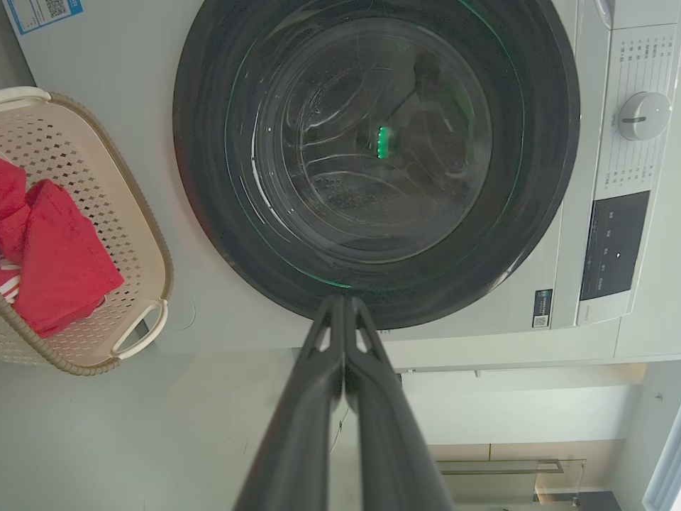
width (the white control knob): 62 mm.
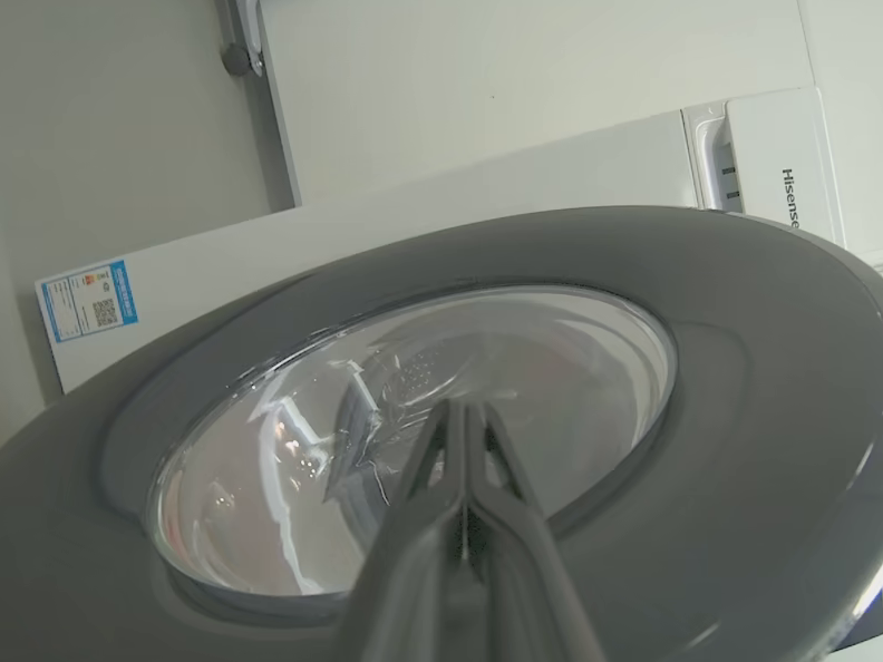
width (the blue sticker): 88 mm.
